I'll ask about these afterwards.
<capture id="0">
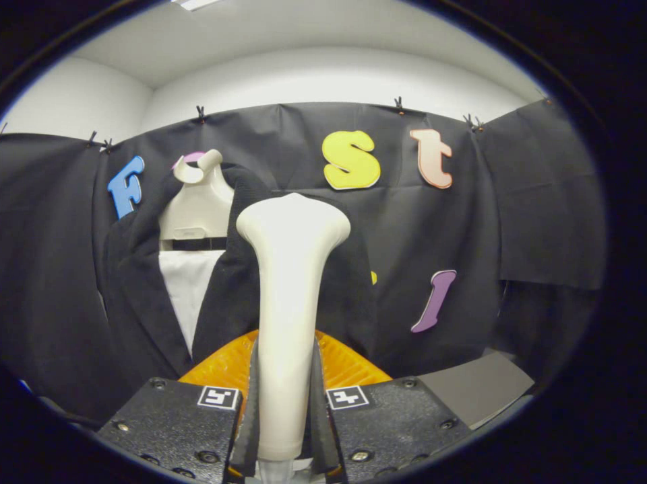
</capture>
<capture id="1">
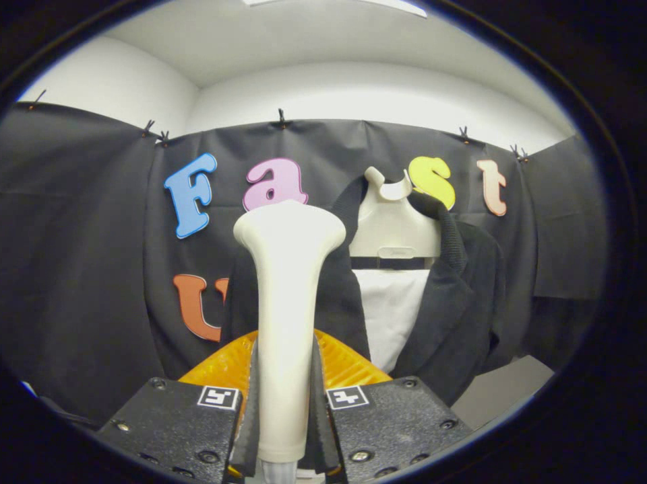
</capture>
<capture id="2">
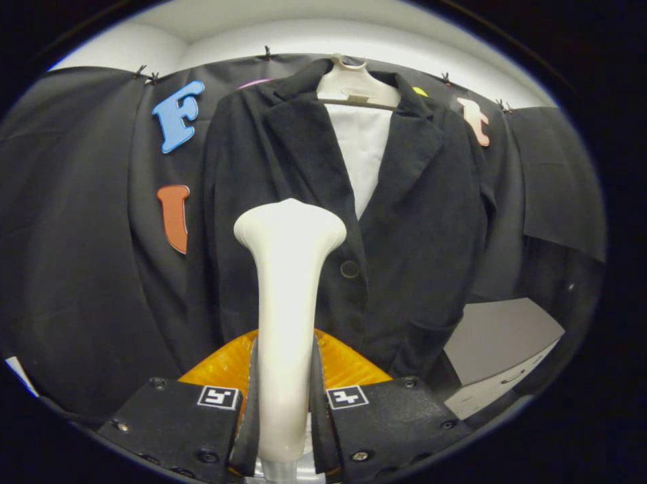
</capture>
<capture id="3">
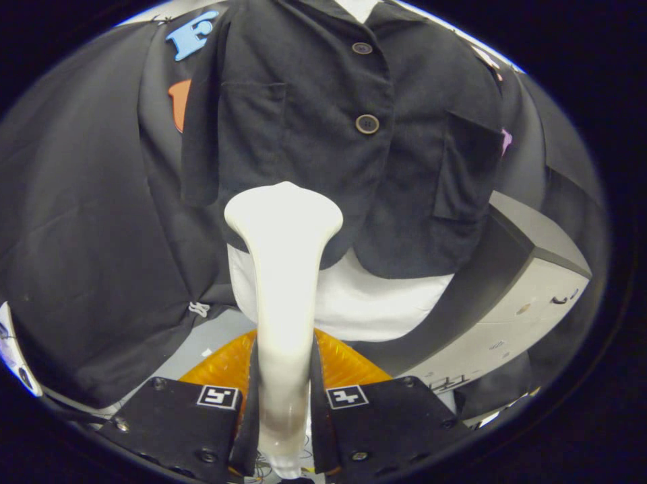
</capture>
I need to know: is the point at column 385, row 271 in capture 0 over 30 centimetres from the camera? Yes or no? yes
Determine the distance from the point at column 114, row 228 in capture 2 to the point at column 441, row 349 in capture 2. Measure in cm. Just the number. 99.6
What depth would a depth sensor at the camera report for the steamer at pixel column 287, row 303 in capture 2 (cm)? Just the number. 11.5
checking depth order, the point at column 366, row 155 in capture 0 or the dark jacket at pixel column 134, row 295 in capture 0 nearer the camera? dark jacket at pixel column 134, row 295 in capture 0
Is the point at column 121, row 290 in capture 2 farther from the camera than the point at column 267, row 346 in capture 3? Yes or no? yes
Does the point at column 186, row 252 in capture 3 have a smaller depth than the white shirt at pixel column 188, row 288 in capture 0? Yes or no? no
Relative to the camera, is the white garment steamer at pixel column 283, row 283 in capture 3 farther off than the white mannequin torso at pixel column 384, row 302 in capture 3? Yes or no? no
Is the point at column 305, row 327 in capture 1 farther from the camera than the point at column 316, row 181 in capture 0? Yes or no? no
